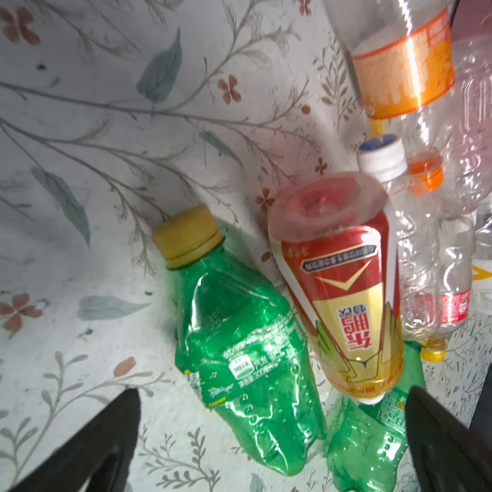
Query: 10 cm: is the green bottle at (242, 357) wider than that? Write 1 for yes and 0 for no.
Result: 0
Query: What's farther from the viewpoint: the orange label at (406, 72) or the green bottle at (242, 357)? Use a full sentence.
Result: Checking the orange label at (406, 72) against the green bottle at (242, 357), the farther from the camera turns out to be the orange label.
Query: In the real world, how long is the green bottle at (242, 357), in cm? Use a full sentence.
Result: The true length of the green bottle at (242, 357), not its pixel size, is 14.4 cm.
